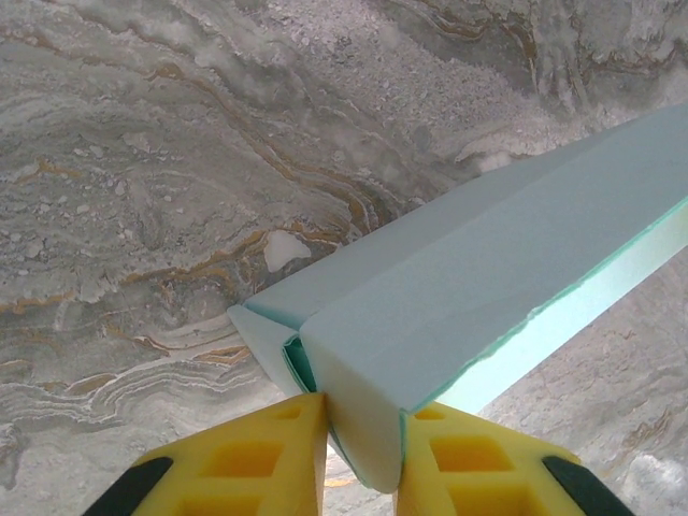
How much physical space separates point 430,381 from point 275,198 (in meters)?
0.138

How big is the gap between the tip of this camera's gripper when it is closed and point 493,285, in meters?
0.044

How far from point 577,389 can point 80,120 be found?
299 millimetres

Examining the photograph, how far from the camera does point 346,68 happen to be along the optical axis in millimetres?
212

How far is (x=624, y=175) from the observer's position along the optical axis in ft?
0.409

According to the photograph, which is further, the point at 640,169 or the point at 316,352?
the point at 640,169

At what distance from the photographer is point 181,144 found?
0.181 meters

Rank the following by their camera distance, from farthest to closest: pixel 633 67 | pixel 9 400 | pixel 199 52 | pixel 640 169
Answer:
1. pixel 633 67
2. pixel 199 52
3. pixel 9 400
4. pixel 640 169

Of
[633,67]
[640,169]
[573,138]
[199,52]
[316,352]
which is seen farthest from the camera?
[633,67]

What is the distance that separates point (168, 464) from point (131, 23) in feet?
0.605

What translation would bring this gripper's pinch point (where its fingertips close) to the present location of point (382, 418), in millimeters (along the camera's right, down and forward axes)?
(5, -5, -14)

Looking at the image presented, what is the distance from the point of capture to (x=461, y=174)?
23.5 centimetres

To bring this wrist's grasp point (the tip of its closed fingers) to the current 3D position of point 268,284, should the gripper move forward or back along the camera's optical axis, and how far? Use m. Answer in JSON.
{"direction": "forward", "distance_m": 0.099}

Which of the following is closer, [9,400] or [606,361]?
[9,400]

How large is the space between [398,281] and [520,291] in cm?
3.0

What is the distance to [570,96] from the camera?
27.0cm

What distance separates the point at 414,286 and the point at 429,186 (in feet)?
0.433

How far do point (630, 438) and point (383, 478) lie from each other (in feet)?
0.889

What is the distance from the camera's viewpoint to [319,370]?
9.8 cm

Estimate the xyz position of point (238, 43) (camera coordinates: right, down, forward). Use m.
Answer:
(-0.051, -0.099, 0.192)

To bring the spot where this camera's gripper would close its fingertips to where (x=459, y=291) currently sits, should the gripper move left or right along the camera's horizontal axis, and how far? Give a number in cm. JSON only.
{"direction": "right", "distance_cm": 2.5}

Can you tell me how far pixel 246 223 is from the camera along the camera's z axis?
19.0 cm

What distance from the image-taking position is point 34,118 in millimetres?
161

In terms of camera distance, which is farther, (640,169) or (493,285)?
(640,169)

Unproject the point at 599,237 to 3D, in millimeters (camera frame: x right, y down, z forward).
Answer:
(63, -5, 105)

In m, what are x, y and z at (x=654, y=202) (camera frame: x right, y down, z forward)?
(0.081, -0.015, 0.110)

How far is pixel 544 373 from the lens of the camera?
0.821ft
